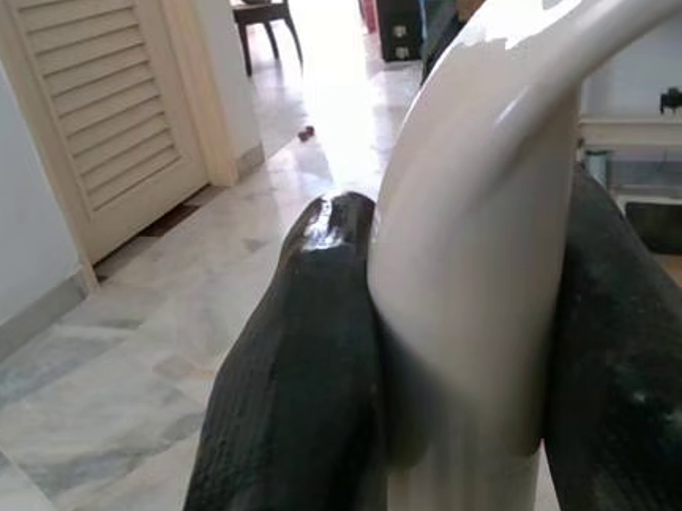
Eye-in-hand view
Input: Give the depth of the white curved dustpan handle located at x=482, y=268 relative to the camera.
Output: 5.9 cm.
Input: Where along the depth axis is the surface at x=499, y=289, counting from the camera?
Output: 6.0 cm.
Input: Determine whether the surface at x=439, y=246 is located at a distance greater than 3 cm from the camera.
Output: Yes.
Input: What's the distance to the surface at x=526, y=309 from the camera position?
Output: 6.2 cm.
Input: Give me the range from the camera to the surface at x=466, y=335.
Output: 6.3 cm.
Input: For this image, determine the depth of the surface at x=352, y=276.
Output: 7.0 cm.
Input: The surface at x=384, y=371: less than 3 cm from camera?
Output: No.
